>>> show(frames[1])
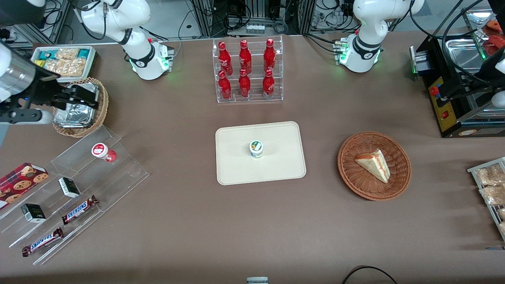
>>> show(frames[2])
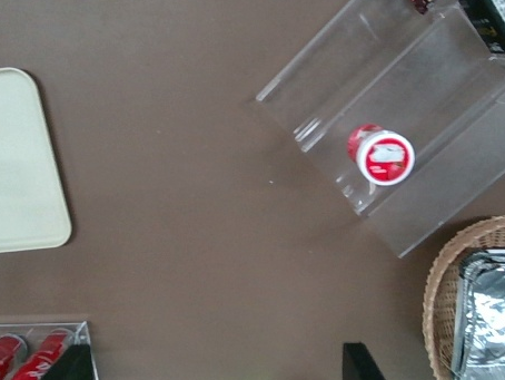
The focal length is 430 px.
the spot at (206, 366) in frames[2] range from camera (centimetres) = 71.2
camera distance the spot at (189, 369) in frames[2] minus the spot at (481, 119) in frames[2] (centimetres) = 17.1
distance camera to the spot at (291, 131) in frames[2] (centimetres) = 60.3
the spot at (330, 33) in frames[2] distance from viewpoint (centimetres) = 56.6
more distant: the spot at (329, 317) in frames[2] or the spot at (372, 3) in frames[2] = spot at (329, 317) in frames[2]
